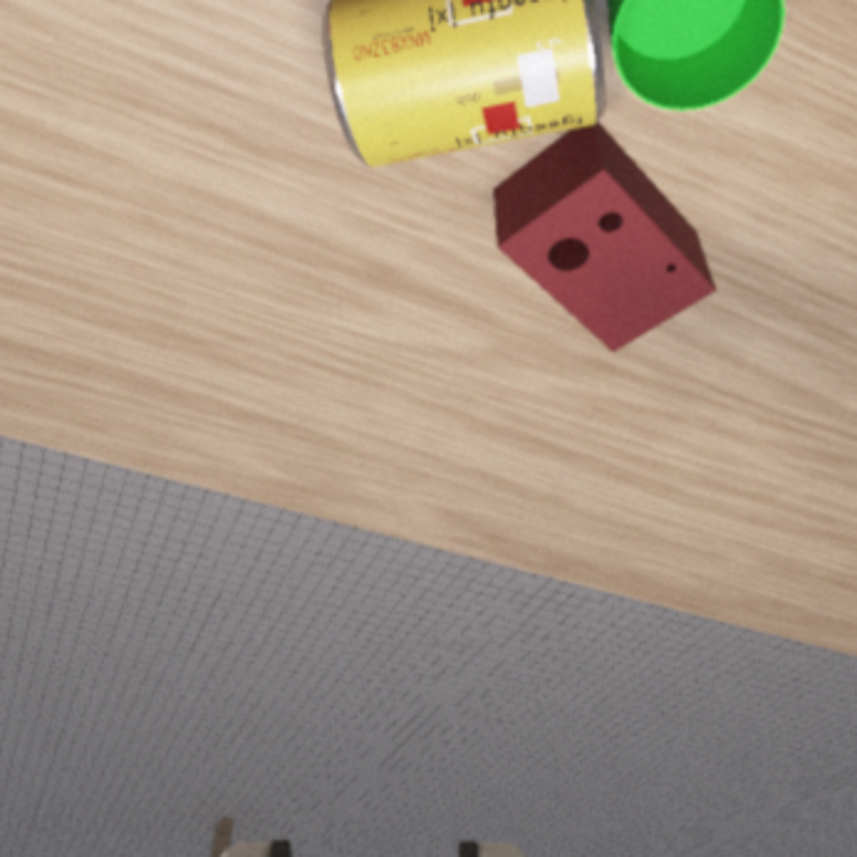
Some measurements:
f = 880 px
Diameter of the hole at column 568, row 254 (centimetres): 2.1 cm
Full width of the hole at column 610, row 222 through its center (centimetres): 1.2 cm
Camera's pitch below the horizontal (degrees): 42 degrees
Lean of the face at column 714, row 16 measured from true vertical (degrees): 90 degrees
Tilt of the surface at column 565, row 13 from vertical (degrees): 51 degrees
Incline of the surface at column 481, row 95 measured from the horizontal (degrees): 2 degrees
